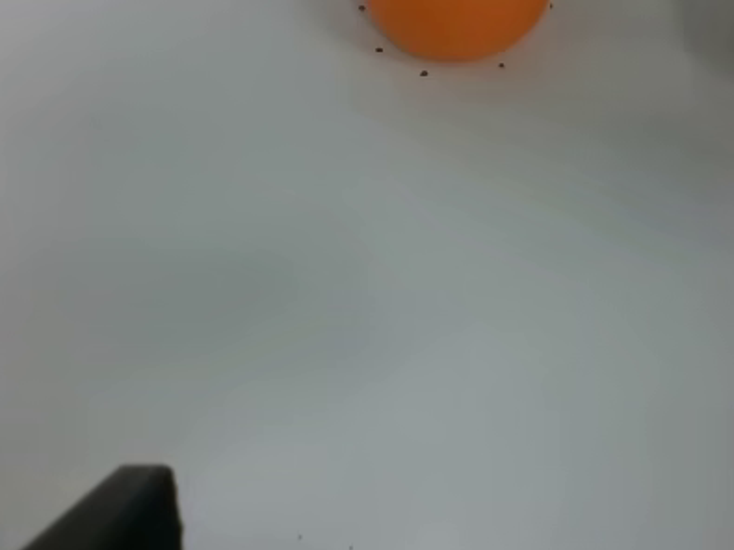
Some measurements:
Comparing point (277, 385) and point (458, 110), the more distant object is point (458, 110).
The estimated distance from point (277, 385) to point (298, 452) is 27 millimetres.
The camera sees point (298, 452) at a depth of 397 millimetres.
